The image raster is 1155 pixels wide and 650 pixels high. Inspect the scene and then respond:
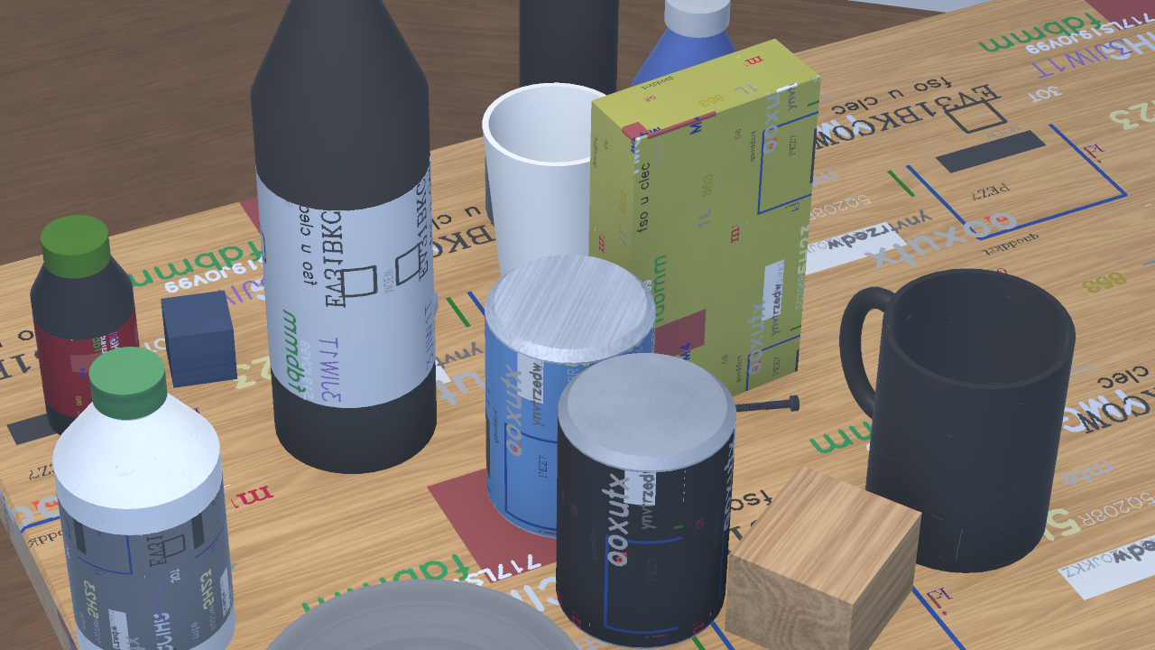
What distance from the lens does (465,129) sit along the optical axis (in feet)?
8.003

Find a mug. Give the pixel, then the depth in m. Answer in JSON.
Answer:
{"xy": [958, 428], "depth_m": 1.187}

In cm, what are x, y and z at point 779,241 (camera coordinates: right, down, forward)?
(9.3, -3.8, 128.5)

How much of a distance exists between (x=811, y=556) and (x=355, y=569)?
0.673 feet

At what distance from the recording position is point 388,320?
123.5 cm

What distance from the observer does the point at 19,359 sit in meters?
1.345

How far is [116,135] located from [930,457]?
189.9 cm

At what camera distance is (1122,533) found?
125.9cm

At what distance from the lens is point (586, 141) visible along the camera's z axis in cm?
134.5

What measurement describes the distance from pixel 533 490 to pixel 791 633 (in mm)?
132

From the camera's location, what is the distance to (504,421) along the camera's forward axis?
121.9cm

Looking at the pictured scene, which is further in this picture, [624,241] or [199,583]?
[624,241]

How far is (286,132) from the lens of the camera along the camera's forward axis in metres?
1.172

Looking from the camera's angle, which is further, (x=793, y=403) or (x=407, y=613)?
(x=793, y=403)

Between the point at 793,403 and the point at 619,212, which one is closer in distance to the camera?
the point at 619,212

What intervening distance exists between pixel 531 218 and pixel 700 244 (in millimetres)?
92

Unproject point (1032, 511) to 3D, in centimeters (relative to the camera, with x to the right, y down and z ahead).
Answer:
(20.0, 8.2, 123.1)

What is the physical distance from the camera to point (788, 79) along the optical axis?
4.050 ft
